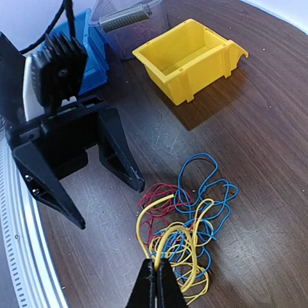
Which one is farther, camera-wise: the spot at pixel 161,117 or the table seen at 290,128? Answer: The spot at pixel 161,117.
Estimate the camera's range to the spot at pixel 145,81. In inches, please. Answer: 17.2 inches.
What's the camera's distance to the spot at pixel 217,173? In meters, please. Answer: 0.309 meters.
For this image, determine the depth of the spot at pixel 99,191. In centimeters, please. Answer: 35.8 centimeters.
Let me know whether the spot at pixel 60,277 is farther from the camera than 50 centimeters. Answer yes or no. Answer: No.
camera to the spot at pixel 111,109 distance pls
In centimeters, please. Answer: 19.7 centimeters.
